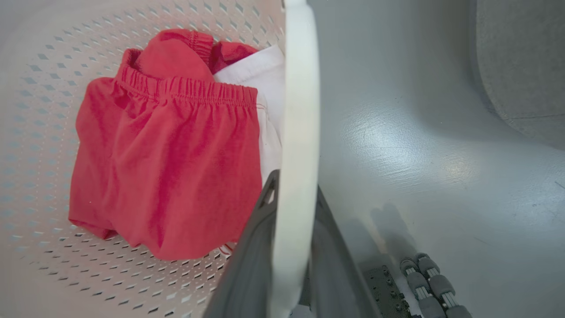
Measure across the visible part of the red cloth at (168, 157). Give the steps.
Real size ≈ 18.2 cm
Edge pixels: (160, 258), (179, 30)
Apparent size = sqrt((179 - 160)^2 + (258 - 30)^2) = 229 px
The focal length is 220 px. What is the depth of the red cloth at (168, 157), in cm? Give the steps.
Depth = focal length * real size / apparent size = 220 * 18.2 / 229 = 17.5 cm
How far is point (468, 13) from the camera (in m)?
0.264
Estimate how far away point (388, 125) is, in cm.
30.3
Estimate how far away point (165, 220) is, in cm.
16.1
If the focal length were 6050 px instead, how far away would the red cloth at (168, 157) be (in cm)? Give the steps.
Depth = focal length * real size / apparent size = 6050 * 18.2 / 229 = 480.8 cm
